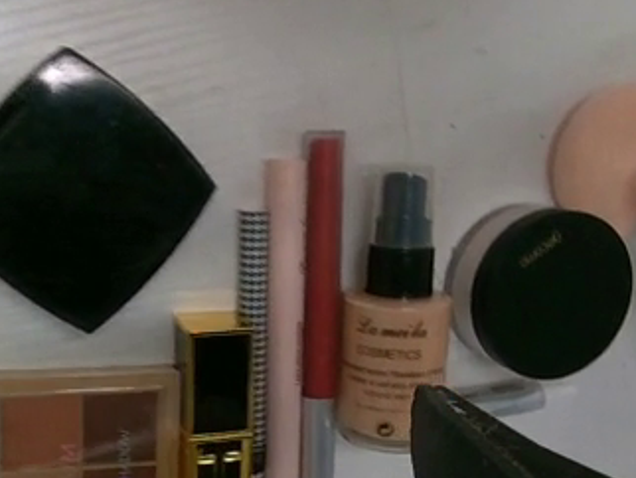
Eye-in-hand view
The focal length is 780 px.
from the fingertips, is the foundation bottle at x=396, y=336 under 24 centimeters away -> Yes.
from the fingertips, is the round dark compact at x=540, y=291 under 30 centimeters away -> Yes.
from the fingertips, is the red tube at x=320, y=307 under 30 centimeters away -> Yes.
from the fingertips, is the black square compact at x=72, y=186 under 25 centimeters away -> Yes.
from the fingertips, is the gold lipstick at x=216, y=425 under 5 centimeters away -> No.
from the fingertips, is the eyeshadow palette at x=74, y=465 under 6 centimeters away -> No.
